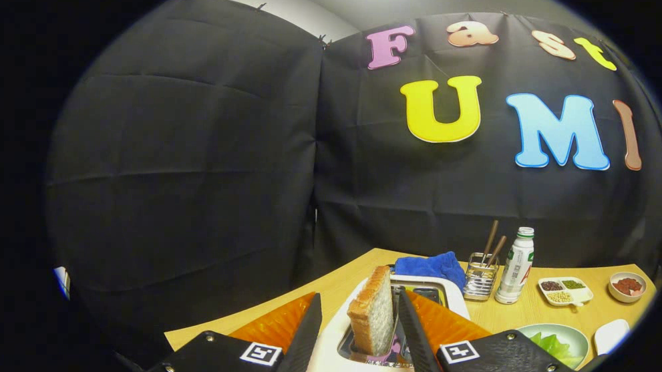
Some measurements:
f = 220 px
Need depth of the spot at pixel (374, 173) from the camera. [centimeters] Approximately 86 cm.
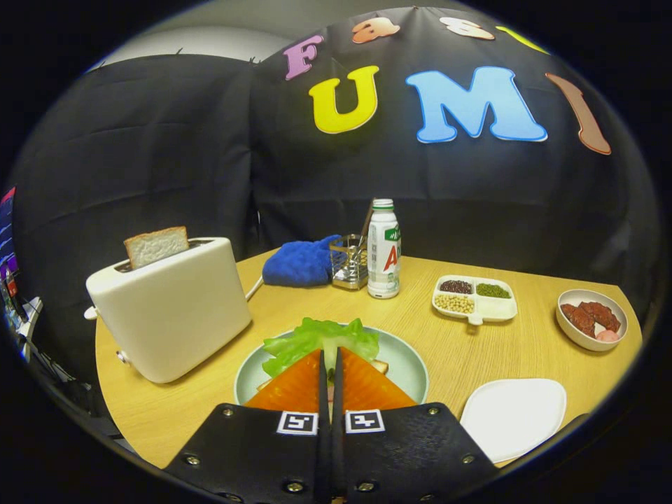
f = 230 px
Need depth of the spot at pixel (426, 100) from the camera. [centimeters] Approximately 47 cm.
